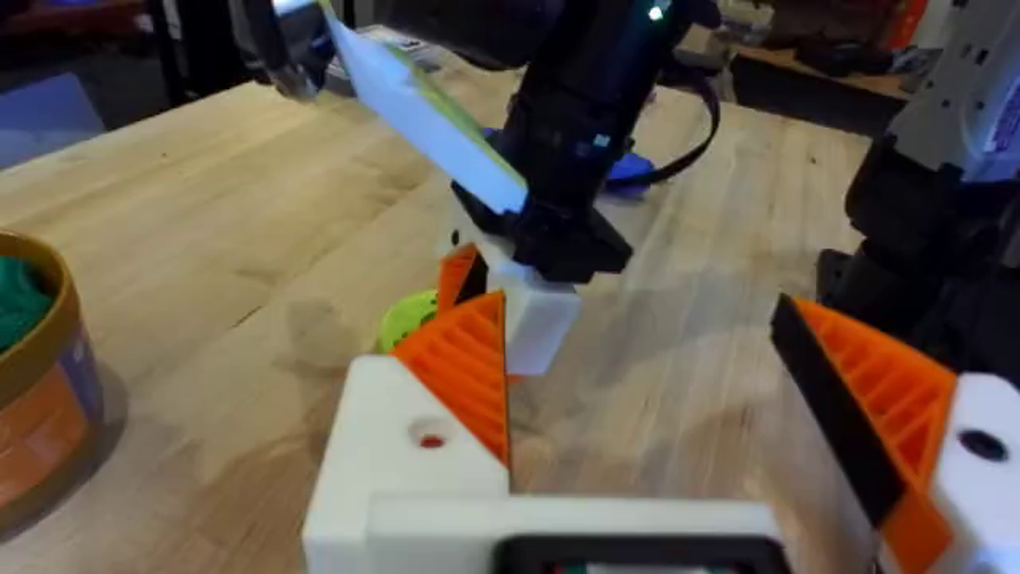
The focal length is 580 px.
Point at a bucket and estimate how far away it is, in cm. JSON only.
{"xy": [51, 396], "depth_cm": 25.9}
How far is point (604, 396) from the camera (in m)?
0.387
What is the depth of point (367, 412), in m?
0.108
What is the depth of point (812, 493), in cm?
34.4
